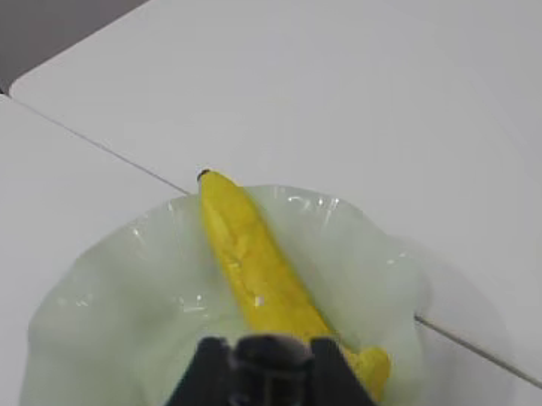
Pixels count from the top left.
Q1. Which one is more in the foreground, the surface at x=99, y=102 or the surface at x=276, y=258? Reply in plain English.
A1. Measured from the camera, the closer of the surface at x=99, y=102 and the surface at x=276, y=258 is the surface at x=276, y=258.

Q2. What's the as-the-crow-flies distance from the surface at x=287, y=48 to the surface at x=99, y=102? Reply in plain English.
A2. As the crow flies, the surface at x=287, y=48 to the surface at x=99, y=102 is 18.9 centimeters.

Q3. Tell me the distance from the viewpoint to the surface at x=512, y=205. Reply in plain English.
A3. Measured from the camera, the surface at x=512, y=205 is 49.4 centimeters away.

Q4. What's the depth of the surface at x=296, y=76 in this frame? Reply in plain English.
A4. The camera sees the surface at x=296, y=76 at a depth of 67.4 centimeters.

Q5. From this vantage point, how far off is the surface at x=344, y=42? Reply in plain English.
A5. Judging by eye, the surface at x=344, y=42 is 70.5 centimeters from the camera.

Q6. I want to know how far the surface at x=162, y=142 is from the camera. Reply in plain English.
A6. The surface at x=162, y=142 has a depth from the camera of 63.4 centimeters.

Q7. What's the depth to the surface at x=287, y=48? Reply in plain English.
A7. Along the camera's viewing axis, the surface at x=287, y=48 is 71.6 centimeters out.

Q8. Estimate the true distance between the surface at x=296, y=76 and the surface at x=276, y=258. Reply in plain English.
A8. Measured in 3D, the distance from the surface at x=296, y=76 to the surface at x=276, y=258 is 28.0 centimeters.

